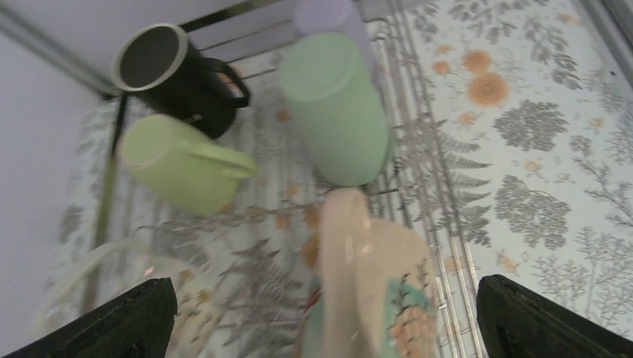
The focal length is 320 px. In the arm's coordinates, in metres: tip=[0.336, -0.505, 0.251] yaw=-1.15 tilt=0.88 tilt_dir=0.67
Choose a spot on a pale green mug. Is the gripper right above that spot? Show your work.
Pale green mug: pixel (192, 171)
Spot straight below the gripper: (370, 304)
Offset right in the picture ≈ -0.167 m
Offset up in the picture ≈ 0.120 m
Picture right, in the arm's axes = (cos(yaw), sin(yaw)) = (cos(-1.15), sin(-1.15)) = (0.408, -0.913)
Picture up, in the arm's axes = (-sin(yaw), cos(yaw)) = (0.913, 0.408)
Move = offset right × picture right + offset up × picture up = -0.167 × (0.408, -0.913) + 0.120 × (0.913, 0.408) = (0.041, 0.201) m
Target = tip + move = (0.336, -0.505) + (0.041, 0.201) = (0.377, -0.304) m
Distance to move = √(0.041² + 0.201²) = 0.205 m
Lined up (within 0.02 m)? 0.205 ≥ 0.02, so no
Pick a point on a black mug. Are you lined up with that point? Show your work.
Black mug: pixel (163, 72)
Spot straight below the gripper: (370, 304)
Offset right in the picture ≈ -0.183 m
Offset up in the picture ≈ 0.206 m
Picture right, in the arm's axes = (cos(yaw), sin(yaw)) = (cos(-1.15), sin(-1.15)) = (0.408, -0.913)
Picture up, in the arm's axes = (-sin(yaw), cos(yaw)) = (0.913, 0.408)
Move = offset right × picture right + offset up × picture up = -0.183 × (0.408, -0.913) + 0.206 × (0.913, 0.408) = (0.113, 0.251) m
Target = tip + move = (0.336, -0.505) + (0.113, 0.251) = (0.449, -0.254) m
Distance to move = √(0.113² + 0.251²) = 0.275 m
Lined up (within 0.02 m)? 0.275 ≥ 0.02, so no
